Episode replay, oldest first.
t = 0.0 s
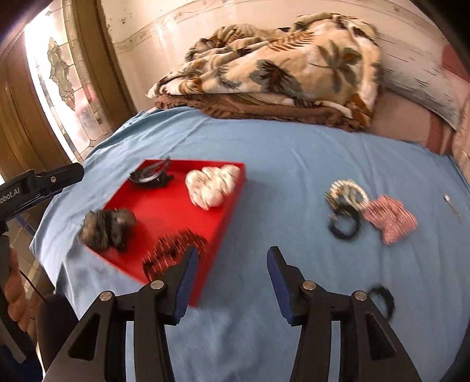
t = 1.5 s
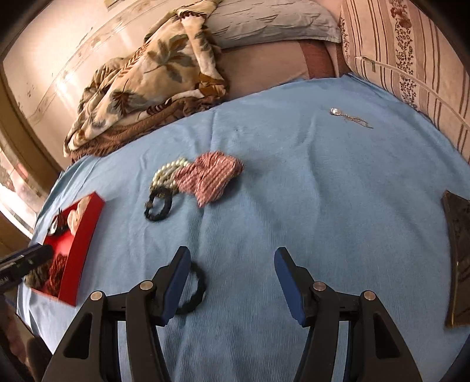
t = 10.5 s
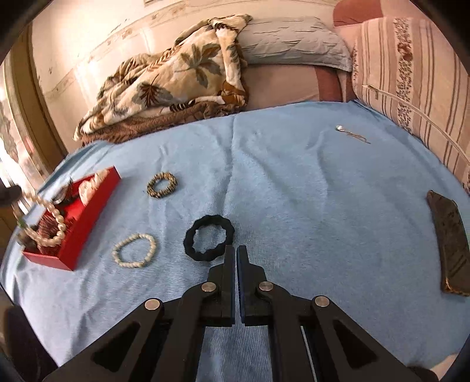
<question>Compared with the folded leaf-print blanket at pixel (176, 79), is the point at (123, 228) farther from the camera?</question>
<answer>No</answer>
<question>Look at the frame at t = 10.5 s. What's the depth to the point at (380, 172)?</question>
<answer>About 20.3 centimeters</answer>
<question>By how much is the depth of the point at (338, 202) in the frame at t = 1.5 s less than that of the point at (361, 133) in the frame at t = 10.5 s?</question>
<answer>13.4 centimeters</answer>
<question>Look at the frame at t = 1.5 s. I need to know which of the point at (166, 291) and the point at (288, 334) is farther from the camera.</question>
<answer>The point at (288, 334)</answer>
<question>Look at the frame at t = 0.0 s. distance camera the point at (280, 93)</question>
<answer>About 42.1 centimeters</answer>
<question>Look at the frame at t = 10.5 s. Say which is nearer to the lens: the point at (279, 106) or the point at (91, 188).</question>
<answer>The point at (91, 188)</answer>
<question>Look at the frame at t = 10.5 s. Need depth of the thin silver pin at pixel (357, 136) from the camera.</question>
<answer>About 28.7 centimeters</answer>
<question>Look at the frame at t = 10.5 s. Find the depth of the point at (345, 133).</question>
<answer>About 30.0 centimeters</answer>
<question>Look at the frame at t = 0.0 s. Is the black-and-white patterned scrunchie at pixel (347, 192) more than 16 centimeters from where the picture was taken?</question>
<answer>Yes</answer>
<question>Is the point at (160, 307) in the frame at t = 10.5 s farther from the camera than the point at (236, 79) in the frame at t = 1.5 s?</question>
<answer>No</answer>
